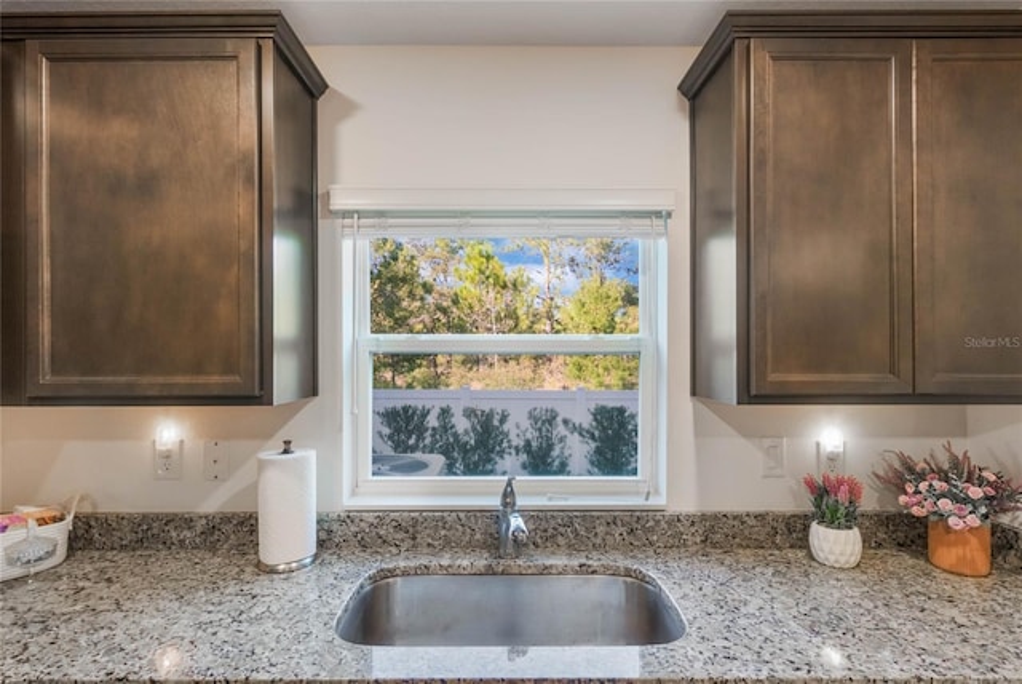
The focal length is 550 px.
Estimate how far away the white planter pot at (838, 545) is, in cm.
155.1
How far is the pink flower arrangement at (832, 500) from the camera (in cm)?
158.4
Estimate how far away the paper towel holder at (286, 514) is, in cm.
154.2
